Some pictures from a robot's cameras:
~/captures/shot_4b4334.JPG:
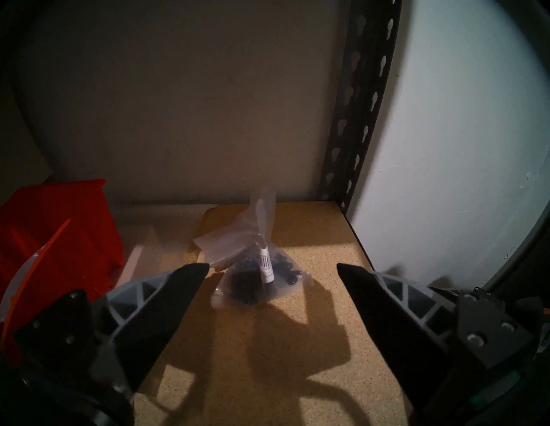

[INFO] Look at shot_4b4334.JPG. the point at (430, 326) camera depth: 2 inches.
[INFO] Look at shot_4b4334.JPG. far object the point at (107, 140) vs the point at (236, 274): The point at (107, 140).
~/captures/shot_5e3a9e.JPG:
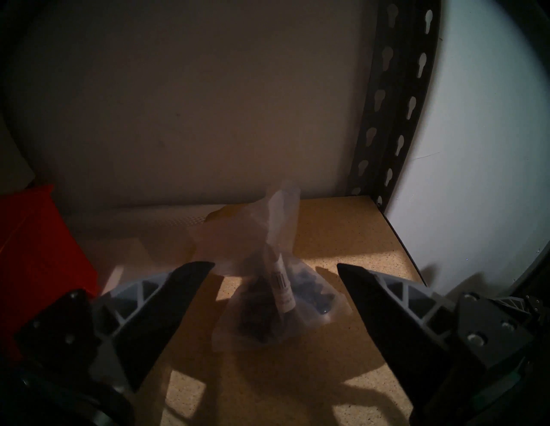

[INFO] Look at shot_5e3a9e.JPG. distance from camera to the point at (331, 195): 11 inches.
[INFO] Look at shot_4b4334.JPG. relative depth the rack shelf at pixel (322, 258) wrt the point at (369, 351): 3 inches.
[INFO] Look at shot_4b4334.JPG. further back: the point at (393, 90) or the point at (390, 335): The point at (393, 90).
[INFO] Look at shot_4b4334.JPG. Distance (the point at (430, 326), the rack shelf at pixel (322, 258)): 7 inches.
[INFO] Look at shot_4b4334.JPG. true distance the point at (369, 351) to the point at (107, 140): 15 inches.
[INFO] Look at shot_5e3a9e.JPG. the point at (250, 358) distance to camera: 5 inches.
